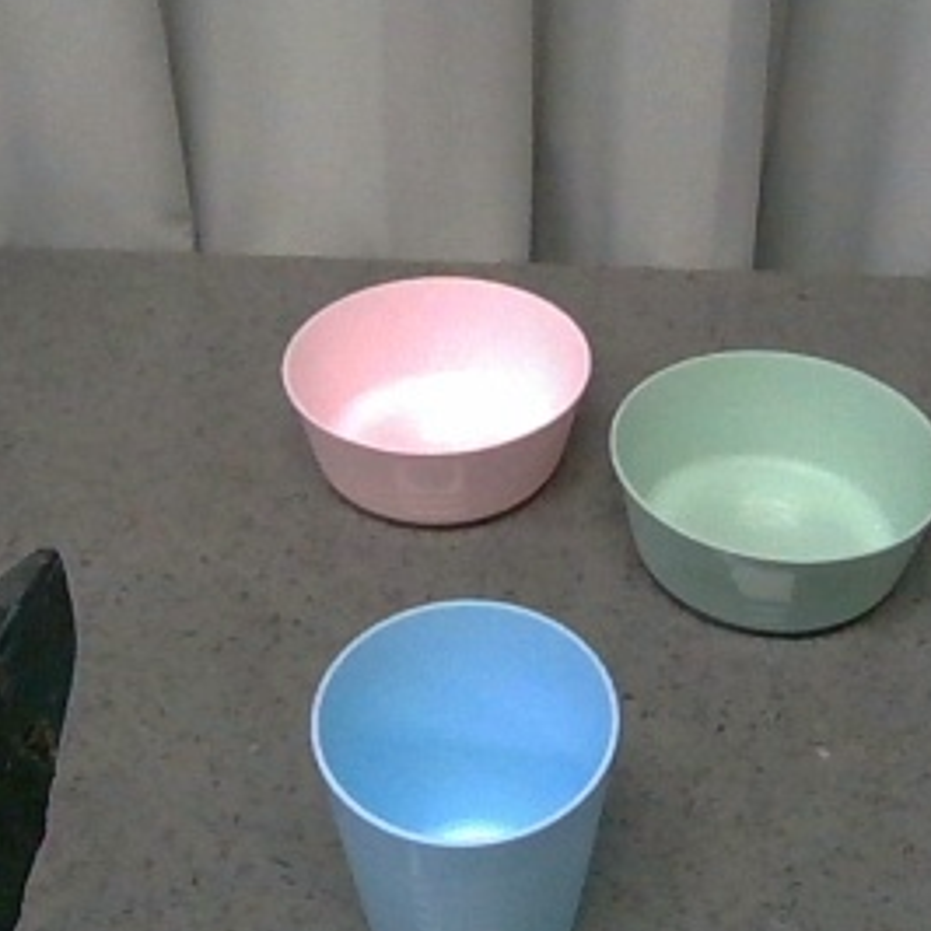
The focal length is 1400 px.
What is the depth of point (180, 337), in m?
0.648
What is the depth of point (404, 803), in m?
0.394
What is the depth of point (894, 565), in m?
0.468
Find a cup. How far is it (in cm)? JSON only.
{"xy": [467, 715], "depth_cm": 39.9}
